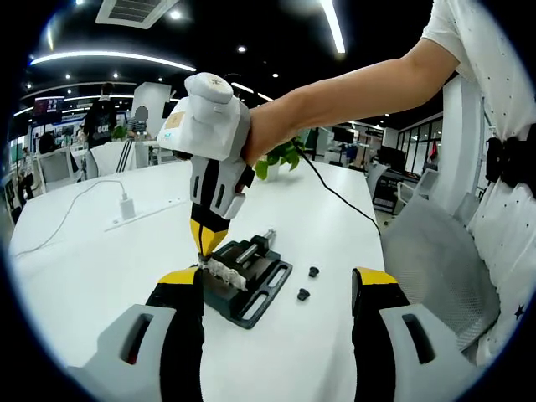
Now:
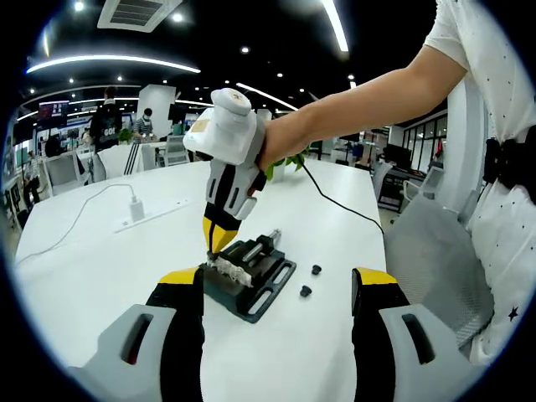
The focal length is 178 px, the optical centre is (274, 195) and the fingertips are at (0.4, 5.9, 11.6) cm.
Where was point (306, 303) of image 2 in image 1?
[303, 307]
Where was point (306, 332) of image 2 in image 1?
[305, 337]
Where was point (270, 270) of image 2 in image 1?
[265, 273]
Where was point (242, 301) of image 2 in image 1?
[236, 305]
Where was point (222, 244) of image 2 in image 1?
[212, 245]
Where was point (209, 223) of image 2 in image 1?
[197, 224]
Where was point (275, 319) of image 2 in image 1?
[272, 324]
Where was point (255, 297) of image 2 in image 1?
[249, 301]
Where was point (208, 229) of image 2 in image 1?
[197, 229]
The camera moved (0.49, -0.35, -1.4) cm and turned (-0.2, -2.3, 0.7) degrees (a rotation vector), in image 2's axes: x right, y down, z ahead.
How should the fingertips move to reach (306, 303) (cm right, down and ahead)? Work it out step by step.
Same point in image 1: (303, 307)
Lens distortion: too large to triangulate
Estimated depth ≈ 23.3 cm
Right of the camera ≈ 4.8 cm
Down from the camera ≈ 16.6 cm
From the fingertips = (right, down, depth) − fingertips = (4.8, 16.6, 23.3) − (0.4, 5.9, 11.6) = (4.4, 10.7, 11.7) cm
Would the fingertips close on that exact spot? no
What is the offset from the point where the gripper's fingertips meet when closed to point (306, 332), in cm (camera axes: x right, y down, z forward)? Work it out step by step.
Same point in image 1: (305, 337)
Lens distortion: too large to triangulate
Estimated depth ≈ 18.3 cm
Right of the camera ≈ 4.3 cm
Down from the camera ≈ 18.2 cm
From the fingertips = (right, down, depth) − fingertips = (4.3, 18.2, 18.3) − (0.4, 5.9, 11.6) = (3.9, 12.3, 6.7) cm
Would the fingertips close on that exact spot? no
